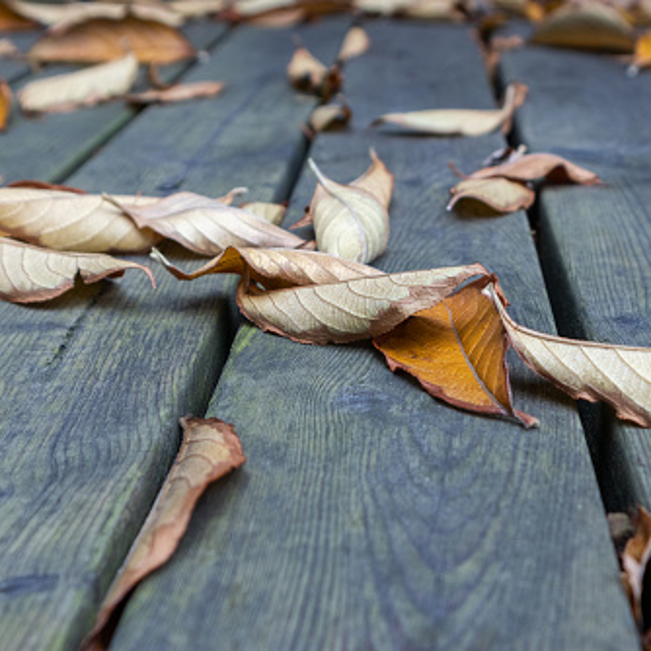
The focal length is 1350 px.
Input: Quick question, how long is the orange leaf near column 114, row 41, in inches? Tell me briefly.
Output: My estimate is 4.4 inches.
